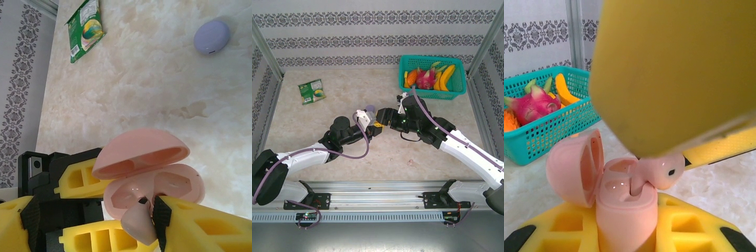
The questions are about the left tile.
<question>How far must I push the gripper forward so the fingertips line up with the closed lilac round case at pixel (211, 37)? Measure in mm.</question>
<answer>Around 264 mm forward.</answer>
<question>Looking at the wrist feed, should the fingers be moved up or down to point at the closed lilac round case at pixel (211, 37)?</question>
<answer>Direction: up.</answer>
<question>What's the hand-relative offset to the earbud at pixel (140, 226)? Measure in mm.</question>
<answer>Estimate: 18 mm to the right, 2 mm down and 9 mm back.</answer>
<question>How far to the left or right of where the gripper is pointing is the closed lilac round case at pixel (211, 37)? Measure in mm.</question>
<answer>174 mm to the right.</answer>
